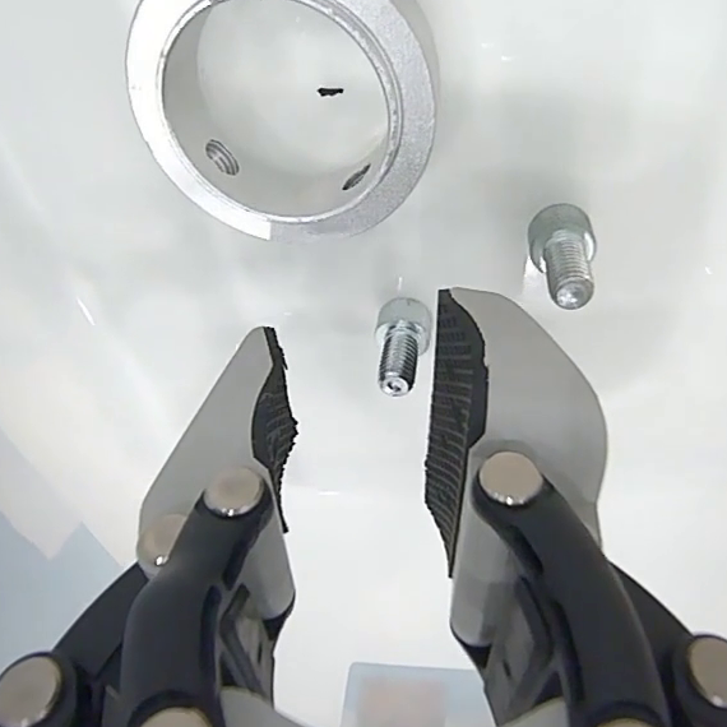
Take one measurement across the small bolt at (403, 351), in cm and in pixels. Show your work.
True size ≈ 2.2 cm
Edges: (403, 297), (403, 396)
Size in the image = 396 - 297 = 99 px
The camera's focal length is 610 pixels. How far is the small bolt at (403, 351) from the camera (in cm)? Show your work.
Depth = focal length * true size / size in the image = 610 * 2.2 / 99 = 13.6 cm
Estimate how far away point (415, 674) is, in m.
0.146
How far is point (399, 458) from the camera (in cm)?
17.5
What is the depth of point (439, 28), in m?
0.097
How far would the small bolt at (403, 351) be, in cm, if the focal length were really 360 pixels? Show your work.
Depth = focal length * true size / size in the image = 360 * 2.2 / 99 = 8.0 cm
